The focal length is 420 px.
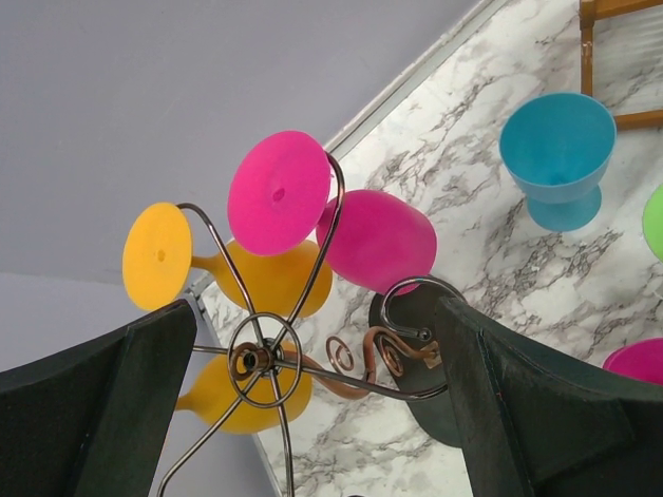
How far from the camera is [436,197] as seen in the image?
551 millimetres

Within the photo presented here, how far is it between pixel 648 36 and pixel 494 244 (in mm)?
280

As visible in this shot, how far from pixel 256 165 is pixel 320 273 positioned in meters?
0.153

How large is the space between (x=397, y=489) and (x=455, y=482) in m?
0.075

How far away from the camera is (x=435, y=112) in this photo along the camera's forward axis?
57.7 centimetres

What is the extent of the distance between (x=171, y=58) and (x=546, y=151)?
1.313 feet

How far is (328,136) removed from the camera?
66.0cm

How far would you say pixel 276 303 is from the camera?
0.347 m

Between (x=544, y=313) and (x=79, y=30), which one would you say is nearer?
(x=79, y=30)

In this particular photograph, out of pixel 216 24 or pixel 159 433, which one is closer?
pixel 159 433

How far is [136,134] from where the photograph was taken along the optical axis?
0.502 metres

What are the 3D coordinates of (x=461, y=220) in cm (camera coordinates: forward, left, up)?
(52.7, -16.6, 3.6)

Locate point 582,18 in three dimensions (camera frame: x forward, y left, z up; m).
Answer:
(0.343, -0.209, 0.192)

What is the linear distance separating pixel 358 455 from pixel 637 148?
1.608 feet

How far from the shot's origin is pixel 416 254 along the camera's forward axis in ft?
1.085

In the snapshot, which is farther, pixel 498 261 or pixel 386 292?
pixel 498 261

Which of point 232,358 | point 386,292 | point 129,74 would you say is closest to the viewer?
point 232,358

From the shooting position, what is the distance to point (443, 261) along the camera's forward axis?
0.529 m

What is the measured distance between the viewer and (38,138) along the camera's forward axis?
44.8 cm

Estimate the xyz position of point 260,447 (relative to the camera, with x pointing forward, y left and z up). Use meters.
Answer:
(0.630, 0.110, -0.307)

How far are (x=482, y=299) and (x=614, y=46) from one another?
0.326m

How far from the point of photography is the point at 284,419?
23.9 cm

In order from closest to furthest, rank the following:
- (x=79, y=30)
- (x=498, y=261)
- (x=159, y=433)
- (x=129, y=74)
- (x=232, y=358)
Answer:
(x=159, y=433)
(x=232, y=358)
(x=79, y=30)
(x=129, y=74)
(x=498, y=261)
